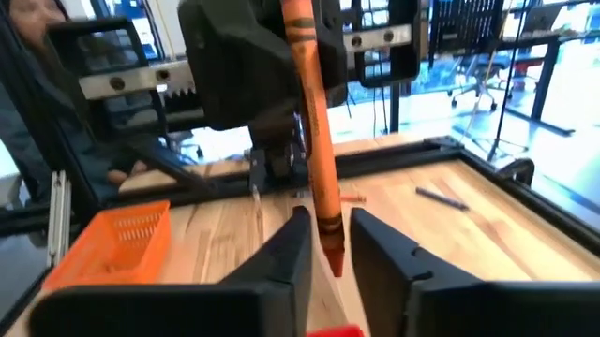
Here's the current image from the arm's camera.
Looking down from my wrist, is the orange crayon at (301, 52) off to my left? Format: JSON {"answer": true}
